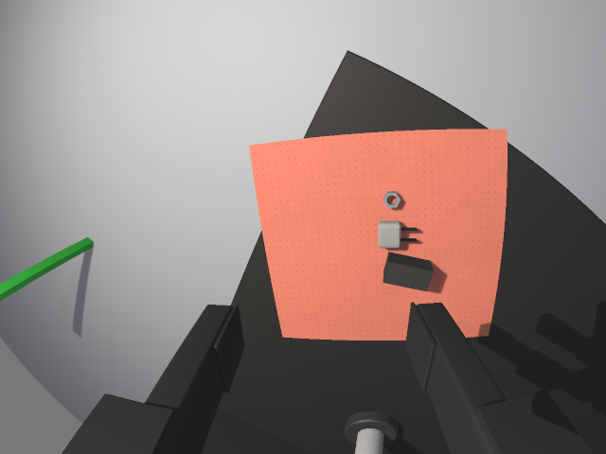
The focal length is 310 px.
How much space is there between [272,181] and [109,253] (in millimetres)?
1585

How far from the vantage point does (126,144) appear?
1267 mm

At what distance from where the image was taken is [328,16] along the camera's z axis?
902mm

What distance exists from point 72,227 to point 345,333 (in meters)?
1.880

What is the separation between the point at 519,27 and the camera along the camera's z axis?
736 millimetres

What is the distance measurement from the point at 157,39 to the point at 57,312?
225.6 cm

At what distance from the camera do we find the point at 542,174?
0.890 feet

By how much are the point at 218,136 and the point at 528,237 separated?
1.093 meters

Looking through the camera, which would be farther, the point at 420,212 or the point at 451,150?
the point at 420,212

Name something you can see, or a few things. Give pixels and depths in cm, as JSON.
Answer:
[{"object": "charger", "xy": [392, 235], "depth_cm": 32.3}, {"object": "block", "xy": [407, 271], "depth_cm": 31.9}, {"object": "nut", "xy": [391, 194], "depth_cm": 31.6}]

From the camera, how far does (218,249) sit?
4.301 ft

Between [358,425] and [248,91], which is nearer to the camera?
[358,425]

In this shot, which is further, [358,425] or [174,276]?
[174,276]

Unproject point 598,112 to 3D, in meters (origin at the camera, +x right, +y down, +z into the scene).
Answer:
(1.085, -0.432, 0.730)

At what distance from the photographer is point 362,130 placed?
0.311 meters

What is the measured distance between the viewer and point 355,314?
1.259 feet

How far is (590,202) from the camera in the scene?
84.5 centimetres

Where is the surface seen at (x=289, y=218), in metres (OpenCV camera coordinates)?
(-0.016, -0.010, 0.363)
